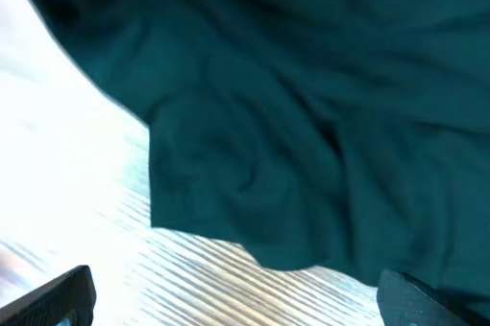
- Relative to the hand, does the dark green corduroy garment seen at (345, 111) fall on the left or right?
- right
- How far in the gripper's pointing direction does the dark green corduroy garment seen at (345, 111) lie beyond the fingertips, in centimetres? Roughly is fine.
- roughly 14 cm
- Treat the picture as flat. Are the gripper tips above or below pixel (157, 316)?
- above
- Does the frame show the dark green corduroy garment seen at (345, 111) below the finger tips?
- no
